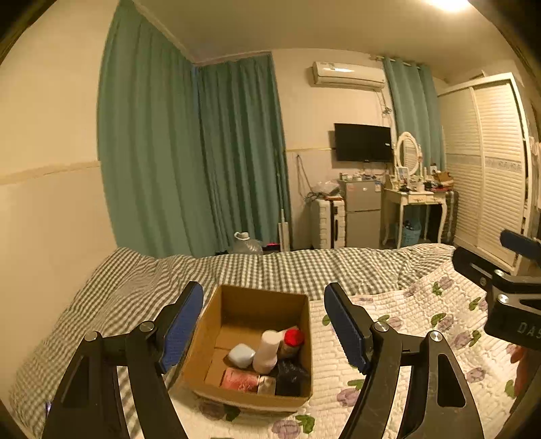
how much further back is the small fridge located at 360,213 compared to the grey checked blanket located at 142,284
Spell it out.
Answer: One hundred thirty-five centimetres
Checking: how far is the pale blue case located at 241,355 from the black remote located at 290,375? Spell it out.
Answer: Fourteen centimetres
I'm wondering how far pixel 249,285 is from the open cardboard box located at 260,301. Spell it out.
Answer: Seventeen centimetres
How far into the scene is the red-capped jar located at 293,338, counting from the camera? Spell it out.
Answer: Thirty-four centimetres
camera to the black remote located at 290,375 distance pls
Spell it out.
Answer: Twenty-four centimetres
